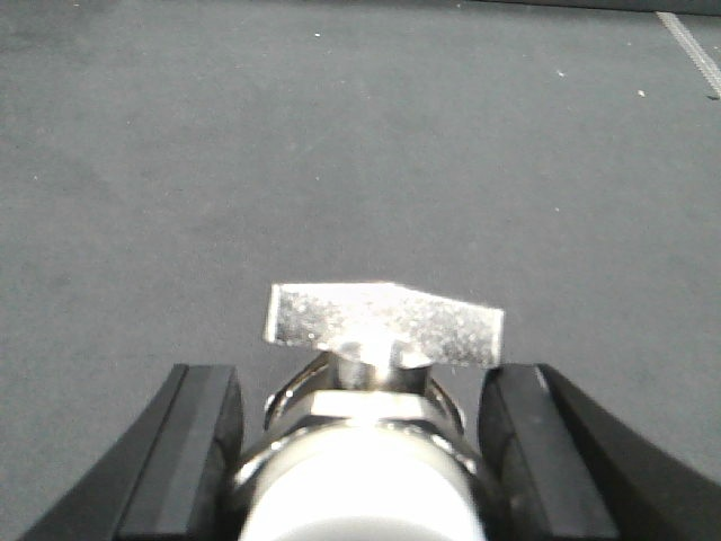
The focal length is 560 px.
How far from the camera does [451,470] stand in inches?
3.37

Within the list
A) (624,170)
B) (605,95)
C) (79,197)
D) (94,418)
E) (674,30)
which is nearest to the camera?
(94,418)

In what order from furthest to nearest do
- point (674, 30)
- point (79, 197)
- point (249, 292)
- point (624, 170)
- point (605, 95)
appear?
point (674, 30), point (605, 95), point (624, 170), point (79, 197), point (249, 292)

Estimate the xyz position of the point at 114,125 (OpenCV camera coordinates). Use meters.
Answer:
(-0.262, -0.135, 0.598)

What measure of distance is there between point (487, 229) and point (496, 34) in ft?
1.242

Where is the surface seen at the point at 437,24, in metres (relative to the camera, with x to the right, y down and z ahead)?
(0.108, -0.317, 0.779)

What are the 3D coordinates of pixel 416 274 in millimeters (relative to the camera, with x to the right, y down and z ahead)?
(49, 20, 488)

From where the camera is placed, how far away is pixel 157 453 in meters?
0.084

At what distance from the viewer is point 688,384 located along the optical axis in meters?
0.419

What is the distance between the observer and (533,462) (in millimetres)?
82

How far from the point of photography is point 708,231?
0.503 m

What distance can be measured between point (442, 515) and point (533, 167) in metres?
0.556

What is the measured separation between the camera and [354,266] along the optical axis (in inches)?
19.31

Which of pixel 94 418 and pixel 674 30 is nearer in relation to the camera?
pixel 94 418

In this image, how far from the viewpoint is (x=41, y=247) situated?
0.484 meters

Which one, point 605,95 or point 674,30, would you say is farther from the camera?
point 674,30

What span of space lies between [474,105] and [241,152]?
277mm

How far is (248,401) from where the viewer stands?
0.396 metres

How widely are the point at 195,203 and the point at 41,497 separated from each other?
0.895 feet

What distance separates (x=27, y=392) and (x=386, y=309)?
1.244 feet

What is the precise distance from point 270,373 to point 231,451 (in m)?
0.319

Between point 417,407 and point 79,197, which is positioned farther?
point 79,197

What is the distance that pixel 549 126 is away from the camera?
63.6 cm
